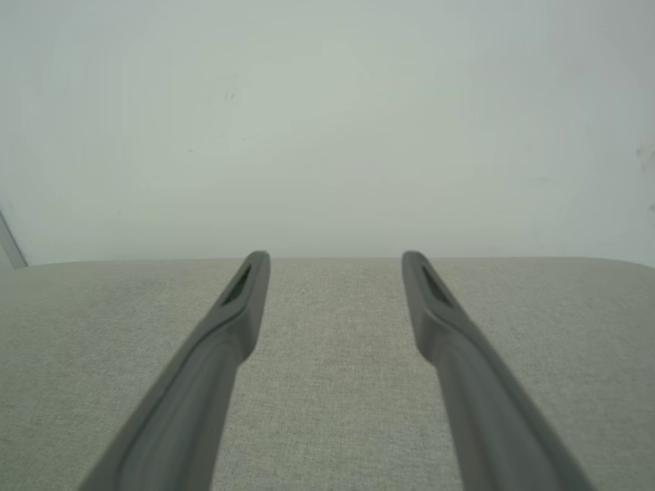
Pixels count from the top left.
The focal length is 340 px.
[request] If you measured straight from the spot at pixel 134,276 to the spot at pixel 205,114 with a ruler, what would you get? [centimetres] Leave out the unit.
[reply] 31.7
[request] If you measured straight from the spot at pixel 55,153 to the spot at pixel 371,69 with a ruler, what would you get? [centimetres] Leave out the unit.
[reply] 68.3
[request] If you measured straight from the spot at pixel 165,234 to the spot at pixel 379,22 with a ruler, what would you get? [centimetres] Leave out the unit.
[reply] 59.3
